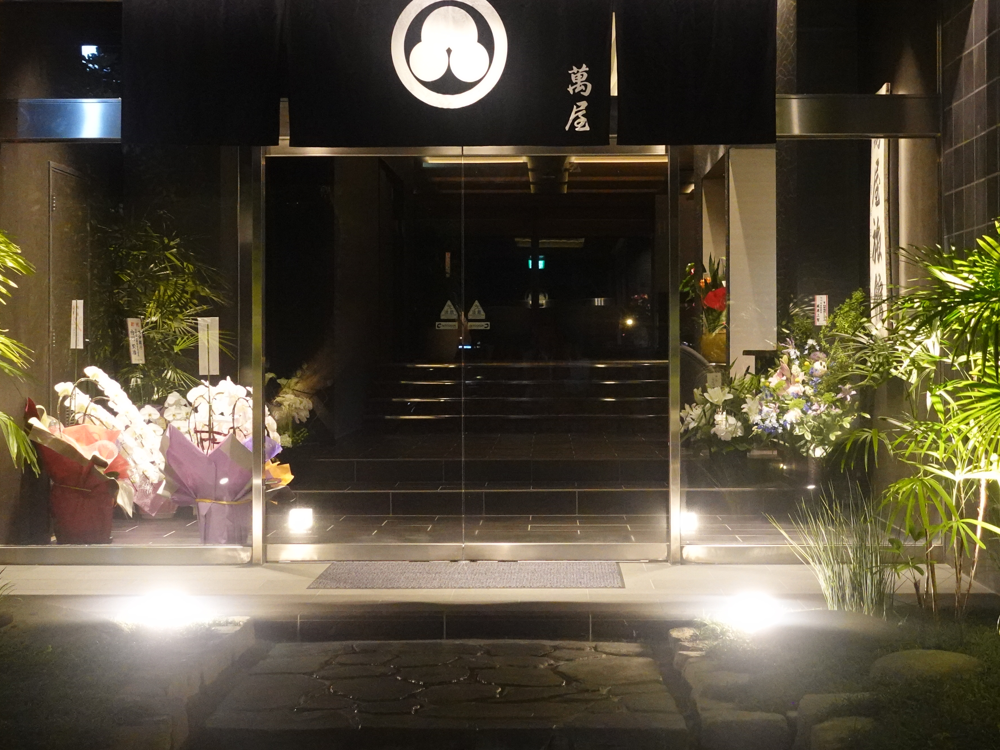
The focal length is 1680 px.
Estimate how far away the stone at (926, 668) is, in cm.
580.0
